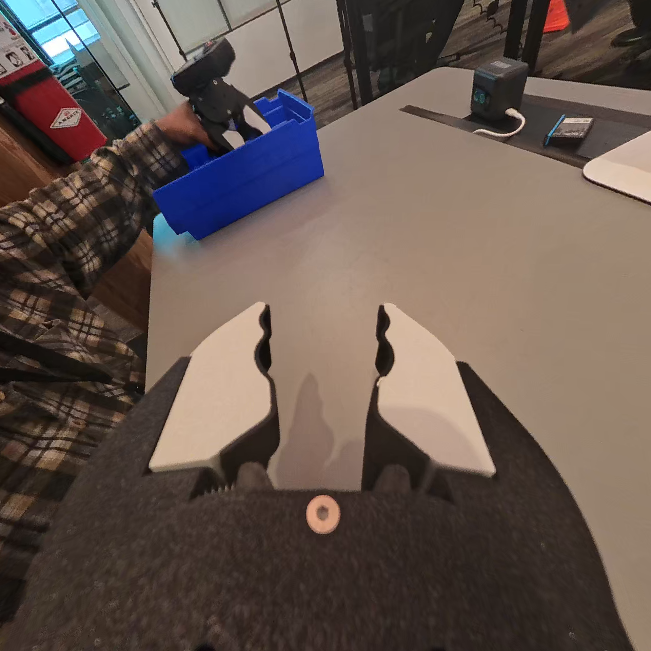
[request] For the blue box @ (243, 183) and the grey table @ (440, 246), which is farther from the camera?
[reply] The blue box is the more distant one.
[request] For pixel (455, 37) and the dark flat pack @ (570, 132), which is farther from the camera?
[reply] Pixel (455, 37) is the more distant one.
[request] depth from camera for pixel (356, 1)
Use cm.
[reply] About 92.7 centimeters.
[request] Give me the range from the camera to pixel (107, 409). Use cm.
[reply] Its depth is about 31.9 centimeters.
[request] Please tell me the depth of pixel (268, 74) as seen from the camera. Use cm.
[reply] It's roughly 394.4 centimeters from the lens.
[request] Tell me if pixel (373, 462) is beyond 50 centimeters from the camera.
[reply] no
